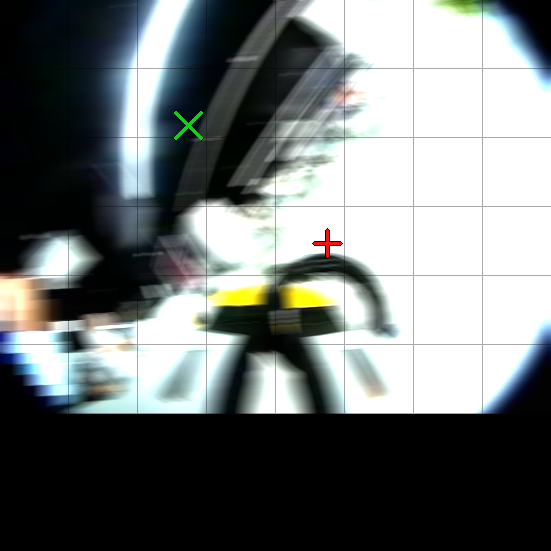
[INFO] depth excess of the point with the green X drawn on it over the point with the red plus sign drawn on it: 2067 millimetres
